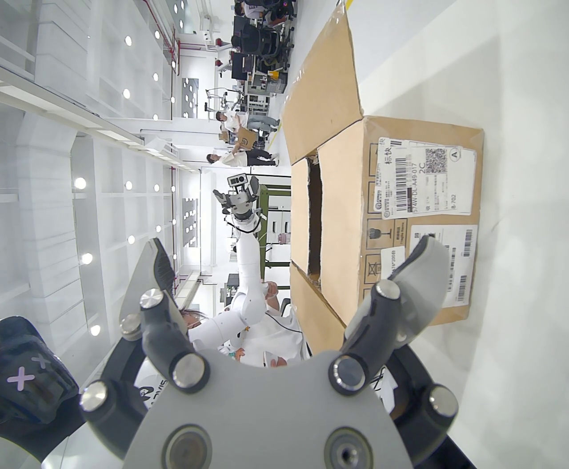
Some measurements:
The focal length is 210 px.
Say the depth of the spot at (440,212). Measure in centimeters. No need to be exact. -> 24 cm
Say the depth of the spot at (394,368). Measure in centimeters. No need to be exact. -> 8 cm
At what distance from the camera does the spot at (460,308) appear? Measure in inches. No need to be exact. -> 10 in
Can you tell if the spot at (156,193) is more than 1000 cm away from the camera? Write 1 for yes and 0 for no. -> 0
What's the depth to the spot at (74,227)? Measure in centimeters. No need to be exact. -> 436 cm
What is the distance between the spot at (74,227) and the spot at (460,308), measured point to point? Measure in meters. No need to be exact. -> 6.16 m
